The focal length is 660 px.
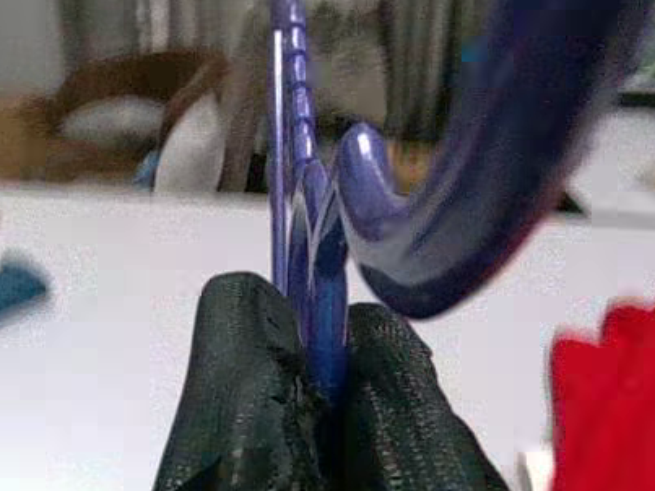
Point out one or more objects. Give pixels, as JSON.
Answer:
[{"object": "purple hanger", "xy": [307, 204]}]

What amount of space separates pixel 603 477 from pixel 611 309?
172 mm

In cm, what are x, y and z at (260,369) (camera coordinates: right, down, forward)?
(-0.7, 1.3, 6.7)

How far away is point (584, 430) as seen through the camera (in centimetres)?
34.5

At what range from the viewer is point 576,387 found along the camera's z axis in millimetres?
380

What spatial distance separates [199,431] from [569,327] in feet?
1.401

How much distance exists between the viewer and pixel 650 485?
0.297 metres

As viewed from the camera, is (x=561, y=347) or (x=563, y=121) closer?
(x=563, y=121)

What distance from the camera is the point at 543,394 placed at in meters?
0.382

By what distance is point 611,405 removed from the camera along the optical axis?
35.8 centimetres

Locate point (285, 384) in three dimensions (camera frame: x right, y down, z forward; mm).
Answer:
(-4, 14, 67)

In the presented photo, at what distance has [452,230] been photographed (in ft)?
0.188

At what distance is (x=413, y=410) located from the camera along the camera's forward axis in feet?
0.225

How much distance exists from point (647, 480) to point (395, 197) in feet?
0.961

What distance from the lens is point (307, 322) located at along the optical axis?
0.084 metres

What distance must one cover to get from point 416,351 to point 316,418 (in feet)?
0.051
